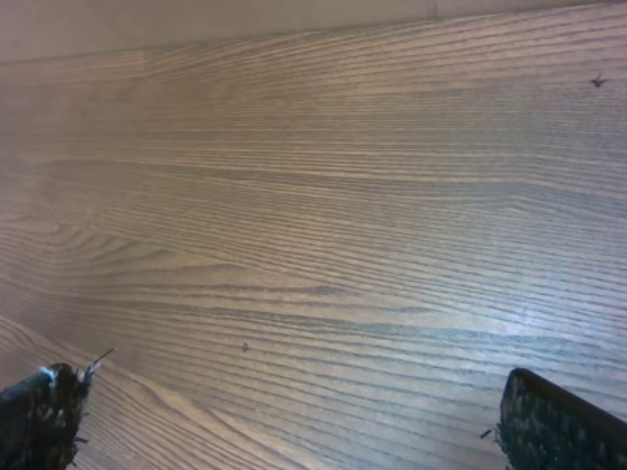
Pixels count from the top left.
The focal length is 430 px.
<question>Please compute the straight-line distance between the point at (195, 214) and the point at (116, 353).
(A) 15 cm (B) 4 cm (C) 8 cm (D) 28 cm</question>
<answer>(A)</answer>
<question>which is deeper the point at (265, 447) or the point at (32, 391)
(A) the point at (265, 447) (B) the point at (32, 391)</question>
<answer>(A)</answer>
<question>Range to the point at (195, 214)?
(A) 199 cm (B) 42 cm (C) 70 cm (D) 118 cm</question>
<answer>(B)</answer>
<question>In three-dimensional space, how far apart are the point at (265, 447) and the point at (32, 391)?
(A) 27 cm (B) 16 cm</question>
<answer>(A)</answer>
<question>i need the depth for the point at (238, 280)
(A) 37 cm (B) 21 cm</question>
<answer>(A)</answer>
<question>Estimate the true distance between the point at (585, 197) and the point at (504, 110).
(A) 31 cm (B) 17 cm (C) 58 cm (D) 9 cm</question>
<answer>(D)</answer>
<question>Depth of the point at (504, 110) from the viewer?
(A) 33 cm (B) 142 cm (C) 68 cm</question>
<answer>(A)</answer>
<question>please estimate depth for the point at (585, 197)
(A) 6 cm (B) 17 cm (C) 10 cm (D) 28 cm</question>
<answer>(D)</answer>
